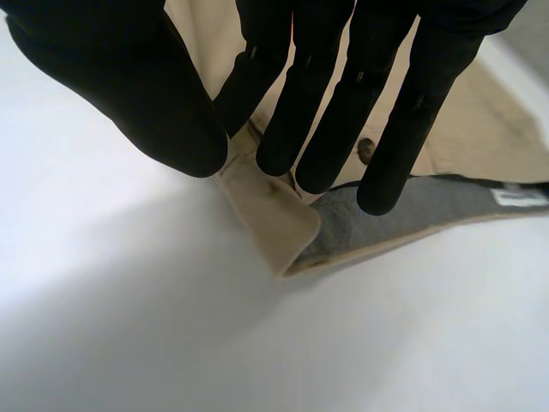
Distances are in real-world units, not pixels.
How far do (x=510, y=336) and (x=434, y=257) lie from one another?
0.068 metres

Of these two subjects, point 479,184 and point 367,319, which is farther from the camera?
point 479,184

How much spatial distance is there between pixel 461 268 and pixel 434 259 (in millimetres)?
22

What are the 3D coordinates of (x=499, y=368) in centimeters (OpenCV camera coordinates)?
(14.1, 10.2, 20.7)

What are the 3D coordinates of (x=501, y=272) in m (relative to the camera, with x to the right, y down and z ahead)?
(0.168, 0.051, 0.245)

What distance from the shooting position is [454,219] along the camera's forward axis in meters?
0.257

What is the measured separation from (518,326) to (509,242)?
0.068m

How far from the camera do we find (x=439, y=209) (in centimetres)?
25.9

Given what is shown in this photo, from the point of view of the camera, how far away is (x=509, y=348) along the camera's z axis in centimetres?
21.5

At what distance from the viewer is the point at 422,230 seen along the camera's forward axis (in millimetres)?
241

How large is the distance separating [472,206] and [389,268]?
113mm

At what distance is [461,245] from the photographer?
0.244m

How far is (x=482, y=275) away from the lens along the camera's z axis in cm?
23.8

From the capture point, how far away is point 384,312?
200mm

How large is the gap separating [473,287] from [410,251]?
0.051 metres

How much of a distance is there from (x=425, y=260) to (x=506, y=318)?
0.066m

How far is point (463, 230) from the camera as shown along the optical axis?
0.830ft

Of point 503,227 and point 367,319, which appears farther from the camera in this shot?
point 503,227

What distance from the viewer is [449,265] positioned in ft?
0.763

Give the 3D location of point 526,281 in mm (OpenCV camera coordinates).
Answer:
(190, 59, 249)
